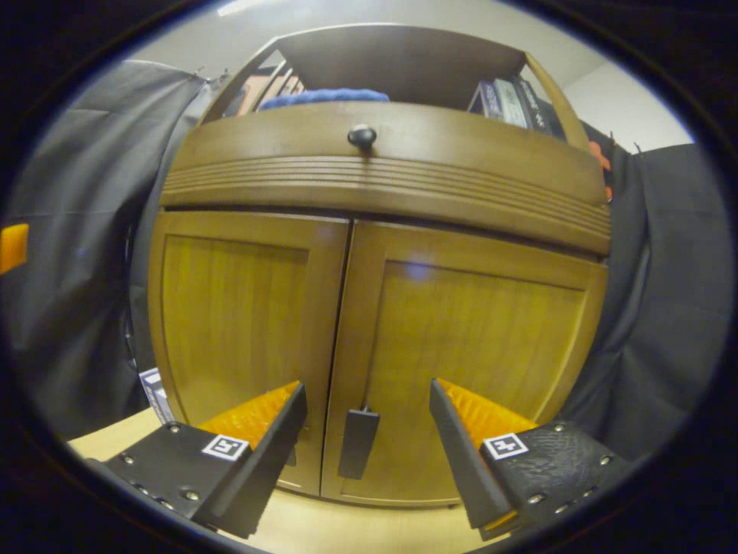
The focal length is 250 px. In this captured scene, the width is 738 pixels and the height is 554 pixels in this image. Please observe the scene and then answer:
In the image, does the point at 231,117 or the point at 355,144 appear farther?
the point at 231,117

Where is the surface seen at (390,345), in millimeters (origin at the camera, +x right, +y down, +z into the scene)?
(19, 68, 207)

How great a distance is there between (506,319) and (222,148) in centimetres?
36.5

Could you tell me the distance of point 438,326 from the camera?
7.93 inches

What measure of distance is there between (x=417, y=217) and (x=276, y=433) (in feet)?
0.644

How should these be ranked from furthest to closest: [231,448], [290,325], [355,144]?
[290,325]
[355,144]
[231,448]

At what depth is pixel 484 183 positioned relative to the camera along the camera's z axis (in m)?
0.185

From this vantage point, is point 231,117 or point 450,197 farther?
point 231,117

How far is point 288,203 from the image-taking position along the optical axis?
206mm

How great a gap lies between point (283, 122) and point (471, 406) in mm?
325

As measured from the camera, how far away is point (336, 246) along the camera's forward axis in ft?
0.664

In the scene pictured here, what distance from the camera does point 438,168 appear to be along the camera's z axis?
190 mm

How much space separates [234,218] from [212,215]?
0.031m

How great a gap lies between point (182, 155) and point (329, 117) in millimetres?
208

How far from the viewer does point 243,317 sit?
218 millimetres

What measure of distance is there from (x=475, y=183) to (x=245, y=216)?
0.698ft

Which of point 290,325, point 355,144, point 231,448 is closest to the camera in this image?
point 231,448

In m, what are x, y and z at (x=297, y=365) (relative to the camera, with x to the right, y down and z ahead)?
(-0.069, 0.096, 0.215)

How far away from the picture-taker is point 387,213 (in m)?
0.198

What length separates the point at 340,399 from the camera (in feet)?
0.700

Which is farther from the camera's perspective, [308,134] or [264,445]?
[308,134]

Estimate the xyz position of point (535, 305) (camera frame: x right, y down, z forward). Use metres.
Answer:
(0.153, 0.029, 0.189)

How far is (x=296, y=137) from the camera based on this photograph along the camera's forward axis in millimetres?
206
